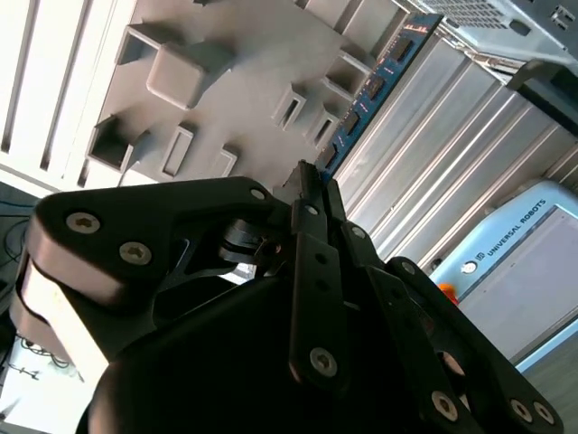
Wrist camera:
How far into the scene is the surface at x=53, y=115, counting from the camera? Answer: I'd estimate 35.2 centimeters.
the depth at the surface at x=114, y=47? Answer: It's 31.9 centimeters away.
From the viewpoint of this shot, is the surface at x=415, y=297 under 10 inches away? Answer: yes
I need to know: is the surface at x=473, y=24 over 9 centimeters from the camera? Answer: yes
